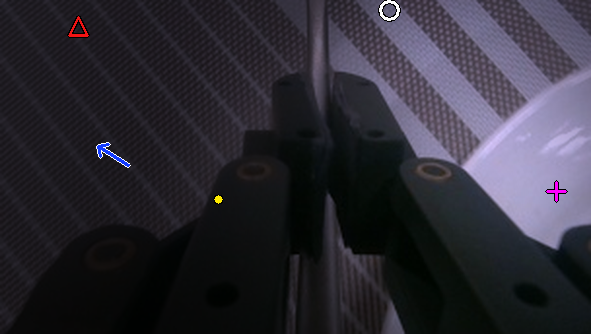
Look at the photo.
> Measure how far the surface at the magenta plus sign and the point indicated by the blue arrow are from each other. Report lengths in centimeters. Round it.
14 cm
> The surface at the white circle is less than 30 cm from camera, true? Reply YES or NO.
YES
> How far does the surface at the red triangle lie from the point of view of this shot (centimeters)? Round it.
14 cm
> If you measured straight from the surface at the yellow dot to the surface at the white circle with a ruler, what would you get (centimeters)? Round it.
11 cm
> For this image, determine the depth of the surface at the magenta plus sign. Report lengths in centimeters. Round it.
12 cm
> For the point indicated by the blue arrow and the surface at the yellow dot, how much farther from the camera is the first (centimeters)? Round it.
7 cm
